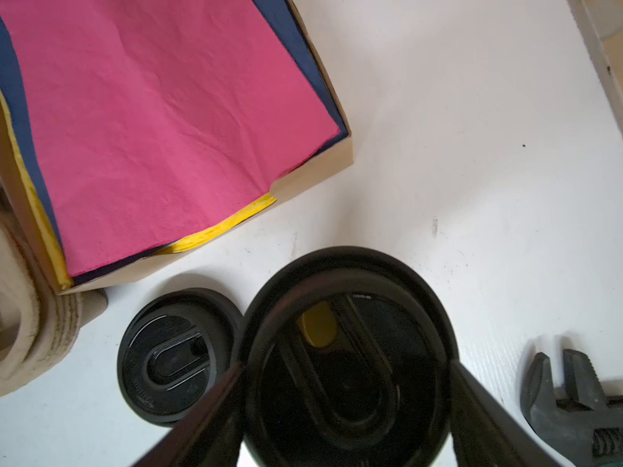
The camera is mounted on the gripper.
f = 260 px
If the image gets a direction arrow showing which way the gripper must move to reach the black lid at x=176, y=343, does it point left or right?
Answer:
left
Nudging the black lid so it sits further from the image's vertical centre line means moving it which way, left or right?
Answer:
left
